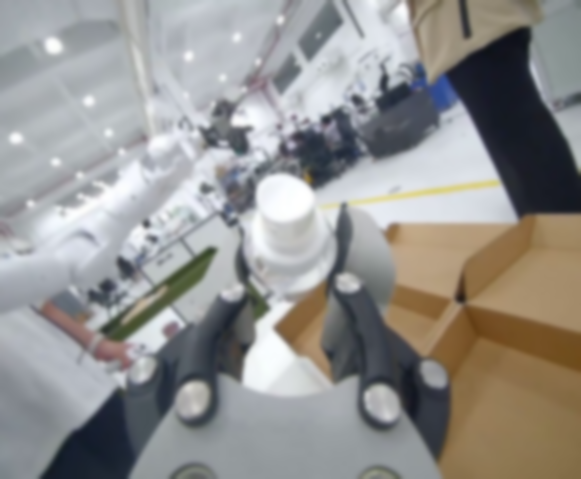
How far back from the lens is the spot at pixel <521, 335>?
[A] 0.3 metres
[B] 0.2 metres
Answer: A
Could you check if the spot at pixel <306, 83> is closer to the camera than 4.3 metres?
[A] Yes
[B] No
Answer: B
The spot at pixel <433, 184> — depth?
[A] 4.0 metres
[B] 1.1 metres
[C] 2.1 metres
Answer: C
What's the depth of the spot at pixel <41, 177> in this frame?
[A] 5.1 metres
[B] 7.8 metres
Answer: A
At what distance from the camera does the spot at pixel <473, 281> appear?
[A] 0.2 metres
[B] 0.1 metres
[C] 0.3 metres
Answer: C
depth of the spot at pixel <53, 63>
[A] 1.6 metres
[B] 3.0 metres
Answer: B
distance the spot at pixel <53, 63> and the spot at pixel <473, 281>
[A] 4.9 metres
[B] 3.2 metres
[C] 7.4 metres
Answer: A
